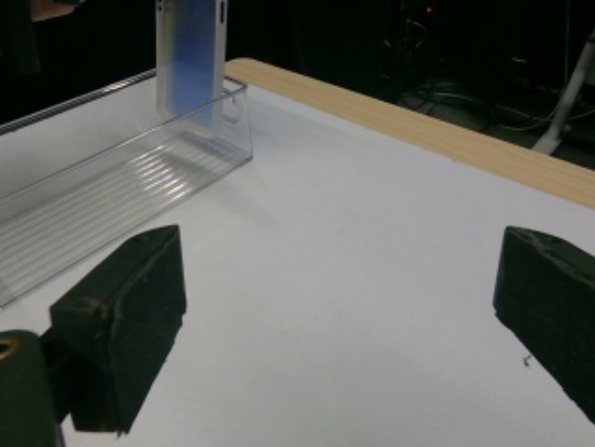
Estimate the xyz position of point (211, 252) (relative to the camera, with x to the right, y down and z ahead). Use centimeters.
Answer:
(-6.4, 2.2, 30.4)

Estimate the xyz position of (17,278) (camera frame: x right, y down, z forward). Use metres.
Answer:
(-0.199, 0.039, 0.290)

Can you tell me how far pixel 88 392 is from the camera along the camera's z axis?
0.066 metres

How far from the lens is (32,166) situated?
39.1 centimetres

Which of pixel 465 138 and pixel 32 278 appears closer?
pixel 32 278

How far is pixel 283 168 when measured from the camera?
1.245 ft

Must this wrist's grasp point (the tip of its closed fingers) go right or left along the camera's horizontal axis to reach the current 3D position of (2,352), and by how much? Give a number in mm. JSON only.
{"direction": "left", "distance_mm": 54}

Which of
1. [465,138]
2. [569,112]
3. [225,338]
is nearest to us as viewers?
[225,338]

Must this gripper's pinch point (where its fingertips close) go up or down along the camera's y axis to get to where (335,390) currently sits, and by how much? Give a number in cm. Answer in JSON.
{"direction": "down", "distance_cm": 8.5}

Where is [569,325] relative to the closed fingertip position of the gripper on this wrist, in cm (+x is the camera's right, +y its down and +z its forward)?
(3.8, 1.2, -4.1)

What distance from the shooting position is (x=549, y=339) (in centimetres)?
7.6

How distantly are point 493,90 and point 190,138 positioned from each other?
1.606 meters

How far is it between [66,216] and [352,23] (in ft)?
4.727

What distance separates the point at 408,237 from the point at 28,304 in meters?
0.271

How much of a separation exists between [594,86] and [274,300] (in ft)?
6.021

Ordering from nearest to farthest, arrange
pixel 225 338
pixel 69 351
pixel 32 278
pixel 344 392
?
pixel 69 351 → pixel 344 392 → pixel 225 338 → pixel 32 278

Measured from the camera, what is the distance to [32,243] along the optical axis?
31.5cm

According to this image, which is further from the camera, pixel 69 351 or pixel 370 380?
pixel 370 380

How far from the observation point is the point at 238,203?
344 millimetres

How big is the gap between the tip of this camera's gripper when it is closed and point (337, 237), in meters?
0.199

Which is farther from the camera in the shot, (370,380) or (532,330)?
(370,380)

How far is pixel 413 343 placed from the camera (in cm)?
24.1

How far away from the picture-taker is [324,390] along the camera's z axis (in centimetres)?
22.2

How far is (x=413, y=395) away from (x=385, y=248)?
110 millimetres

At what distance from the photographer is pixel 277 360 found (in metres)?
0.237

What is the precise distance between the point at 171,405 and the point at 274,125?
11.87 inches

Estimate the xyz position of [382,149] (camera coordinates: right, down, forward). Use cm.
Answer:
(8.3, -7.2, 39.7)
